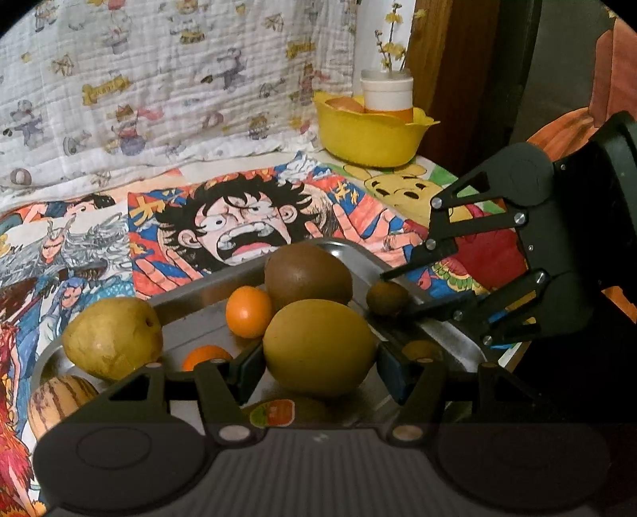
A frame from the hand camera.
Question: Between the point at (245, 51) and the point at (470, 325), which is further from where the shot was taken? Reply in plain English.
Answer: That would be the point at (245, 51).

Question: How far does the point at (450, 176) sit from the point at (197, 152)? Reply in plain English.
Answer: approx 16.7 in

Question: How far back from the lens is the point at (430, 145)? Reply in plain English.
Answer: It's about 20.9 in away.

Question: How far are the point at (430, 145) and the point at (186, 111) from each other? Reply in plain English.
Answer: Close to 18.0 in.

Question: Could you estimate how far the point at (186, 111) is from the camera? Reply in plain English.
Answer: Somewhere near 13.6 in.

